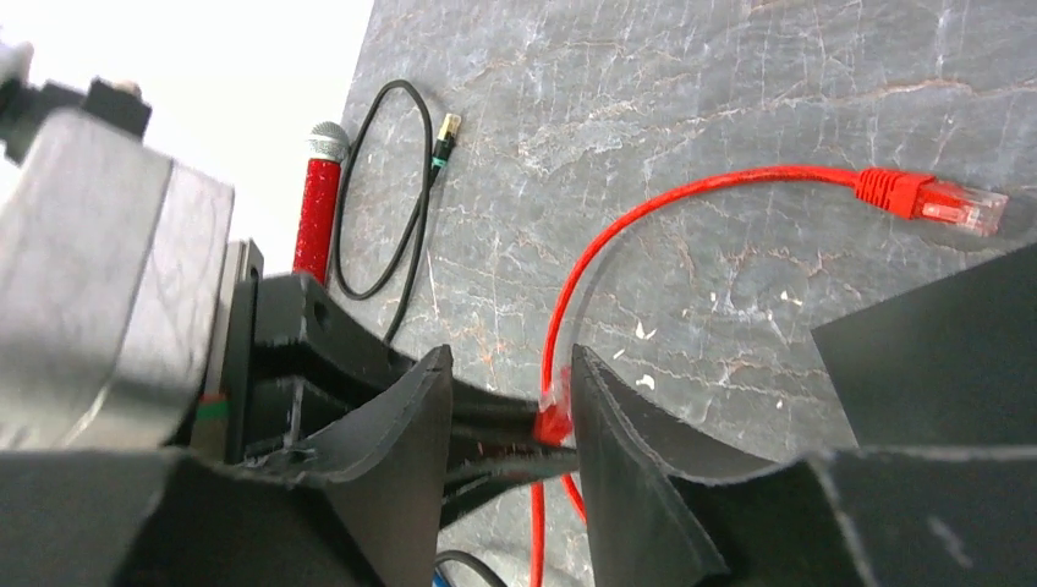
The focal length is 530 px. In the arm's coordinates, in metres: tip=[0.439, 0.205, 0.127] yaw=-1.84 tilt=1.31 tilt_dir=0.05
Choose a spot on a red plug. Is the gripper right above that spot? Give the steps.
Red plug: at (909, 195)
Where the gripper would land: (726, 385)
Gap right in the picture ~ 0.079 m
Gap up in the picture ~ 0.054 m
Picture right, in the arm's axes = (cos(yaw), sin(yaw)) = (cos(-1.84), sin(-1.84)) = (-0.266, -0.964)
Picture up, in the arm's axes = (-sin(yaw), cos(yaw)) = (0.964, -0.266)
Move = gap right * picture right + gap up * picture up = 0.079 * (-0.266, -0.964) + 0.054 * (0.964, -0.266) = (0.031, -0.091) m
New position = tip + move = (0.439, 0.205) + (0.031, -0.091) = (0.470, 0.114) m
Length of the move = sqrt(0.031**2 + (-0.091)**2) = 0.096 m
Lined up (within 0.02 m)? 0.096 >= 0.02, so no
